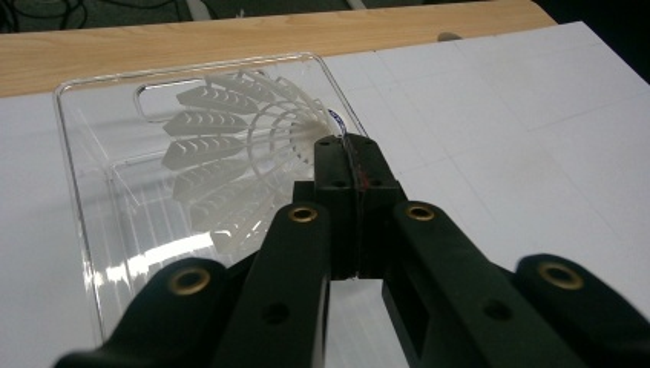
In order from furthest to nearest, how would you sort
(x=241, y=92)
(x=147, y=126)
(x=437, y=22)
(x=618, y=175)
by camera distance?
1. (x=437, y=22)
2. (x=618, y=175)
3. (x=147, y=126)
4. (x=241, y=92)

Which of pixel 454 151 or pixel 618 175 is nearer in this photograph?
pixel 454 151

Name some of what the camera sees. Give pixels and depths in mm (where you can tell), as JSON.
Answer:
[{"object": "shuttlecock", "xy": [232, 146]}, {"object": "tray", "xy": [72, 170], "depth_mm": 153}]

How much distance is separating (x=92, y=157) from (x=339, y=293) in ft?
0.66

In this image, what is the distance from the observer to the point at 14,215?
208mm

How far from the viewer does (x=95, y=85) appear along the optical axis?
18.1 cm

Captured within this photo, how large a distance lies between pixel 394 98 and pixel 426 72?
68mm

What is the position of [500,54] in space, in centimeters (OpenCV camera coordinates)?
(23.0, -17.1, 43.5)

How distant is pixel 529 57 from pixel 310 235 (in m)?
0.50

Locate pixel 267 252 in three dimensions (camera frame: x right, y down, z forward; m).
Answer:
(-0.012, 0.014, 0.067)

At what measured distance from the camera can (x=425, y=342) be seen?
65mm

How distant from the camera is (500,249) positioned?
0.916 ft

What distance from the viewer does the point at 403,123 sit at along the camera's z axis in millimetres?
329

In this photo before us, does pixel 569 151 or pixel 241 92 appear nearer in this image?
pixel 241 92

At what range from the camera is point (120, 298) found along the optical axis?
19.7 centimetres

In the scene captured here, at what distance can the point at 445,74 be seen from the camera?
0.39 meters

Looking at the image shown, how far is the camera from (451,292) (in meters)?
0.06

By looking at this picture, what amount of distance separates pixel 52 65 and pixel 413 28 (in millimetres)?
409
